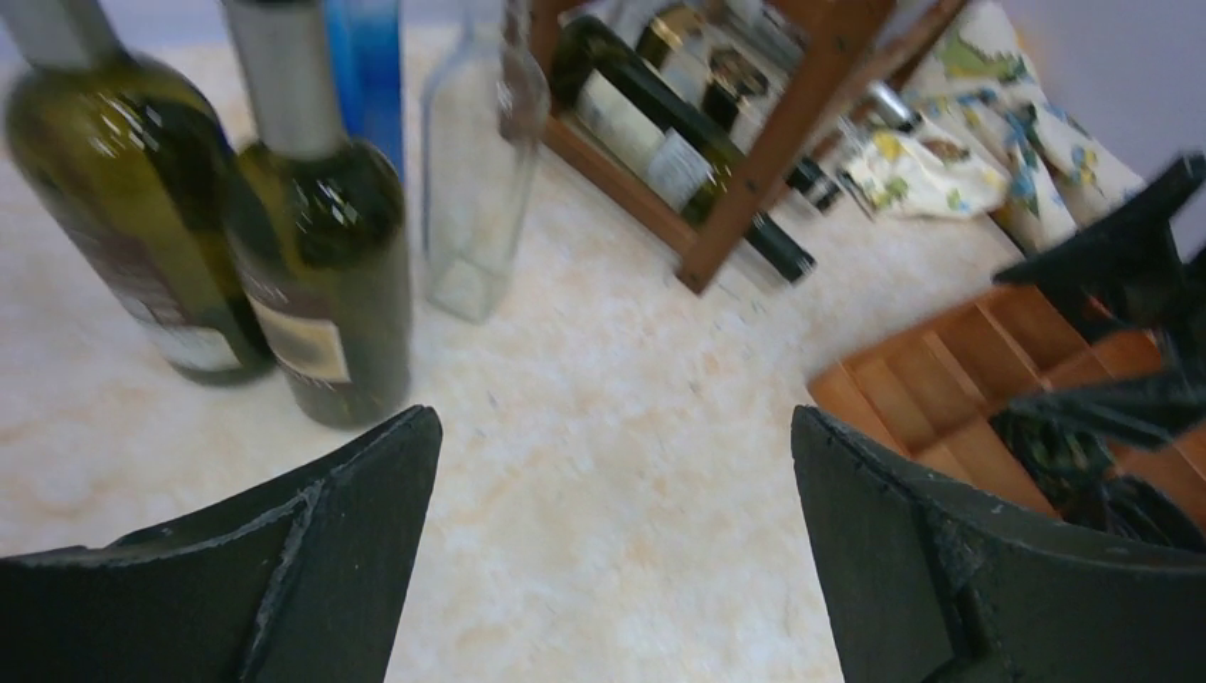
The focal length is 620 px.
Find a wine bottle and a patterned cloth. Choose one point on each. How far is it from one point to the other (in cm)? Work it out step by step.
Wine bottle: pixel (118, 148), depth ≈ 23.4 cm
Patterned cloth: pixel (973, 88), depth ≈ 66.4 cm
Difference in the image plane ≈ 61.8 cm
Depth difference = 66.4 − 23.4 = 43.0 cm
Straight-line distance = √(difference in the image plane² + depth difference²) = √(61.8² + 43.0²) = 75.3 cm
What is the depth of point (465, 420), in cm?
41.7
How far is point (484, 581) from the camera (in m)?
0.372
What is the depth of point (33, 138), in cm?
22.3
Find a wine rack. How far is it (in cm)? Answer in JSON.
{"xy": [844, 64], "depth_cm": 33.0}
